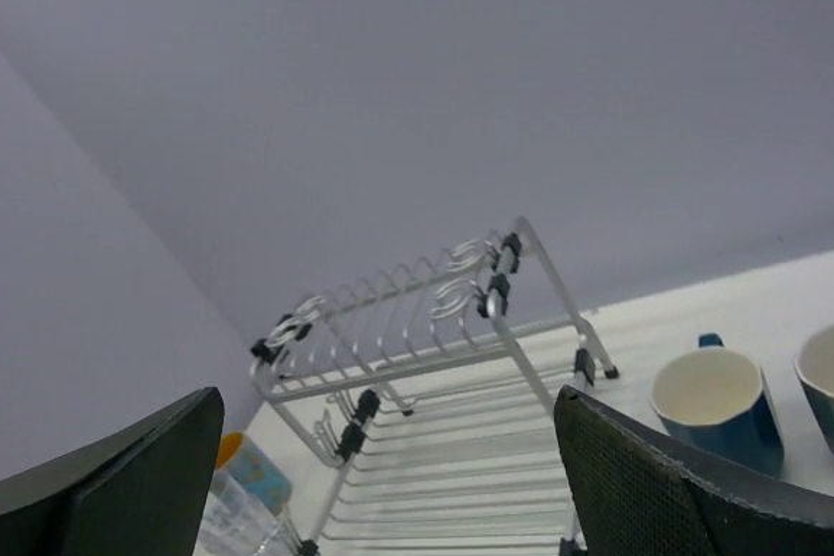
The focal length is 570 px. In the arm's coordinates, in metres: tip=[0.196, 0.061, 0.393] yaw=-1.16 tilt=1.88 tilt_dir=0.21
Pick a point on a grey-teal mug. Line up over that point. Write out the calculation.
Grey-teal mug: pixel (817, 363)
Where the gripper would land: below the picture
Error right in the picture ≈ 0.180 m
Error up in the picture ≈ 0.213 m
Picture right, in the arm's axes = (cos(yaw), sin(yaw)) = (cos(-1.16), sin(-1.16)) = (0.399, -0.917)
Picture up, in the arm's axes = (-sin(yaw), cos(yaw)) = (0.917, 0.399)
Move = error right × picture right + error up × picture up = 0.180 × (0.399, -0.917) + 0.213 × (0.917, 0.399) = (0.267, -0.080) m
New position = tip + move = (0.196, 0.061) + (0.267, -0.080) = (0.463, -0.019) m
Distance to move = √(0.267² + (-0.080)²) = 0.279 m
Lined up before moving (within 0.02 m)? 0.279 ≥ 0.02, so no
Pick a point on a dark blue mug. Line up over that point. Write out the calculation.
Dark blue mug: pixel (712, 399)
Where the gripper would land: below the picture
Error right in the picture ≈ 0.107 m
Error up in the picture ≈ 0.221 m
Picture right, in the arm's axes = (cos(yaw), sin(yaw)) = (cos(-1.16), sin(-1.16)) = (0.399, -0.917)
Picture up, in the arm's axes = (-sin(yaw), cos(yaw)) = (0.917, 0.399)
Move = error right × picture right + error up × picture up = 0.107 × (0.399, -0.917) + 0.221 × (0.917, 0.399) = (0.245, -0.010) m
New position = tip + move = (0.196, 0.061) + (0.245, -0.010) = (0.441, 0.051) m
Distance to move = √(0.245² + (-0.010)²) = 0.245 m
Lined up before moving (within 0.02 m)? 0.245 ≥ 0.02, so no
